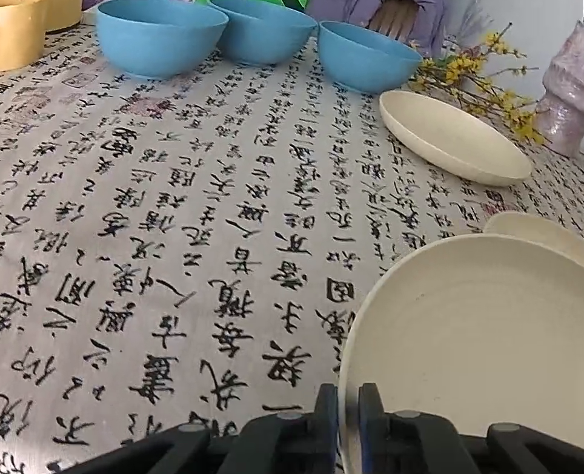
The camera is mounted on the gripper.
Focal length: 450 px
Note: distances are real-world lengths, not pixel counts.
The segment joining the point at (271,238) and the point at (527,319) has a length of 0.164 meters.
The point at (74,292) has a depth from the camera of 0.218 meters.
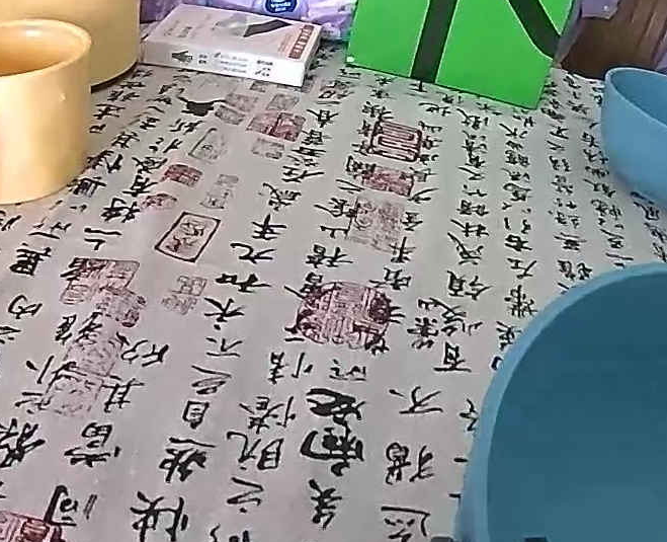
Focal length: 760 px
The segment joining the point at (449,430) and the point at (363,277) has a length of 0.107 meters.
The point at (449,430) has a depth from the camera of 0.311 meters.
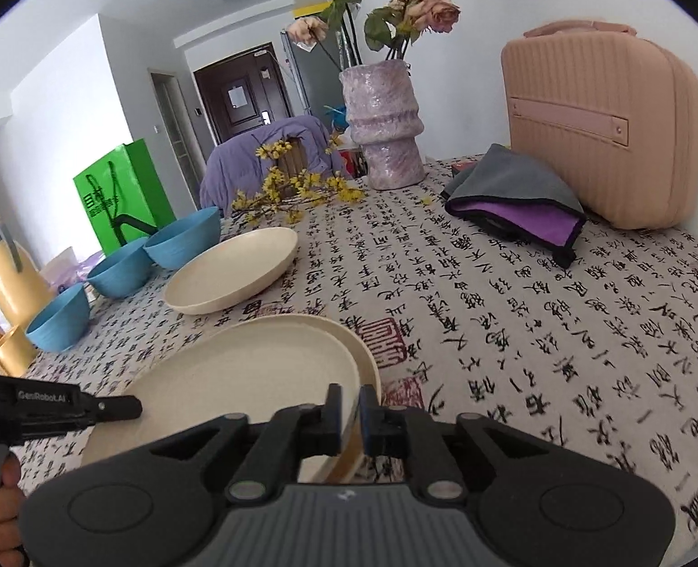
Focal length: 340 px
The segment joining the point at (577,241) and the point at (214,368) has a length of 0.381 meters.
The point at (524,363) has a depth from the camera of 0.204 meters.
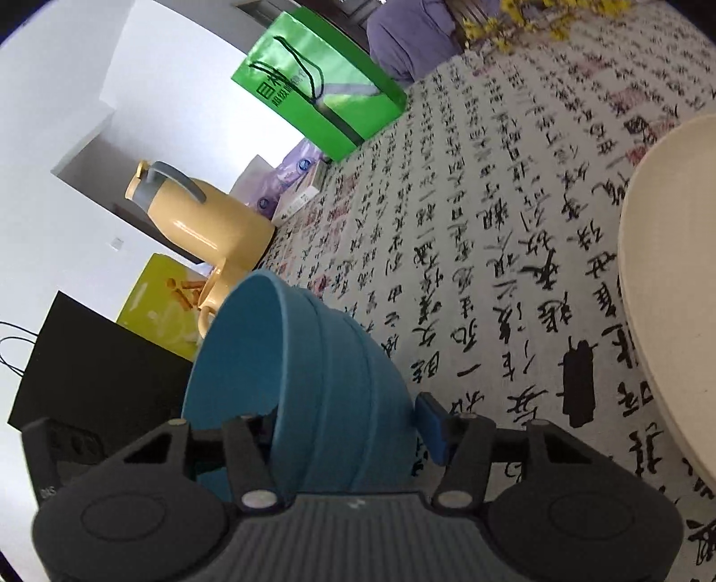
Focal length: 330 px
The segment joining the point at (126,405) and the point at (84,336) has a length of 0.139 meters.
The point at (246,146) has a depth from the camera of 2.723 meters.
